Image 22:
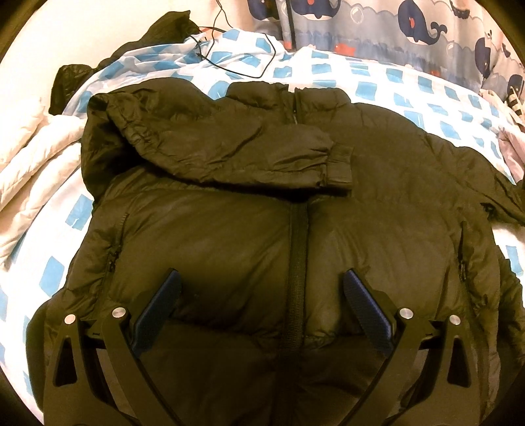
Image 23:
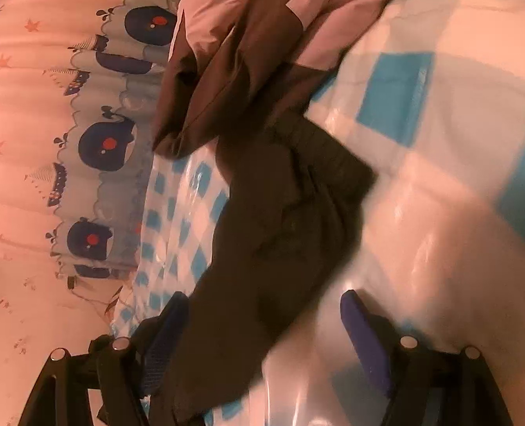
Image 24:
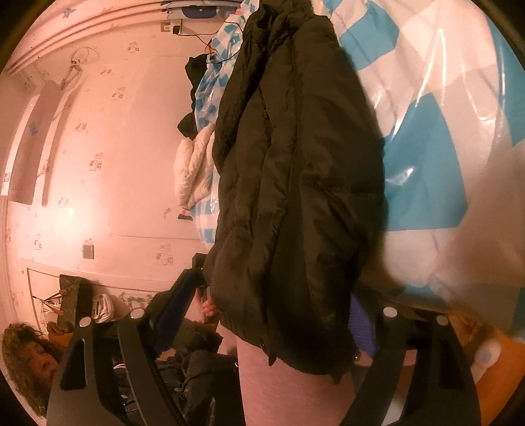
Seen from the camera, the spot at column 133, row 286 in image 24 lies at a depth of 897 mm.
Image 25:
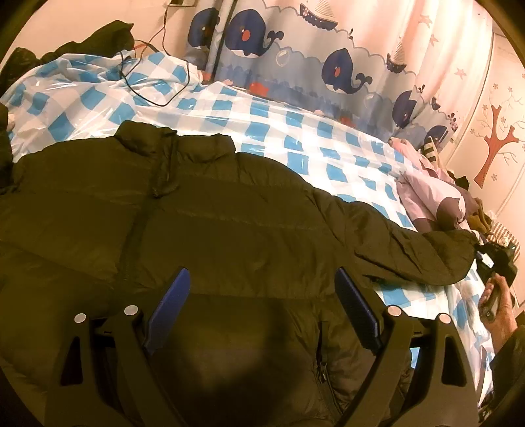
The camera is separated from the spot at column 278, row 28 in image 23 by 143 mm.
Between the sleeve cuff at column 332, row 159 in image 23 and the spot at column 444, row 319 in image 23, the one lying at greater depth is the sleeve cuff at column 332, row 159 in image 23.
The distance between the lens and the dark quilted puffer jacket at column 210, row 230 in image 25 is 194 mm.
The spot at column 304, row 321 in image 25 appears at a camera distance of 153 mm.
